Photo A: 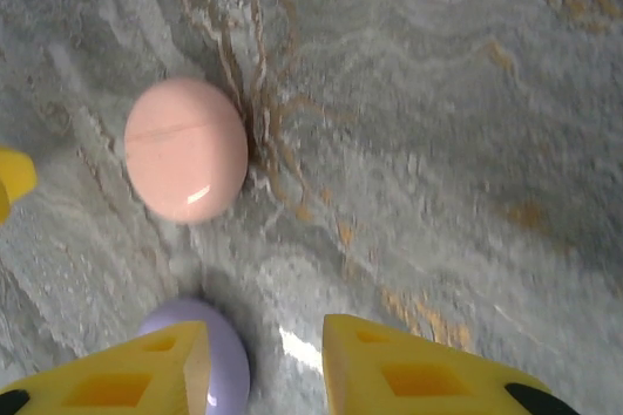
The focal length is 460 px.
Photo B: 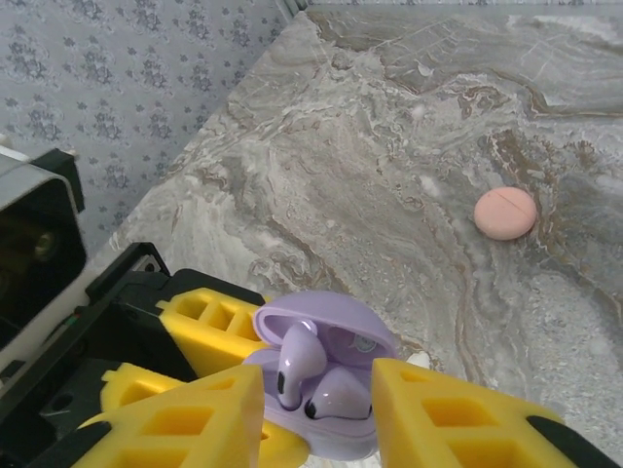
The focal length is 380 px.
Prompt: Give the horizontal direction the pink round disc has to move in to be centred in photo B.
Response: left

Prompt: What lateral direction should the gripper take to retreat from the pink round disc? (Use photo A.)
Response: right

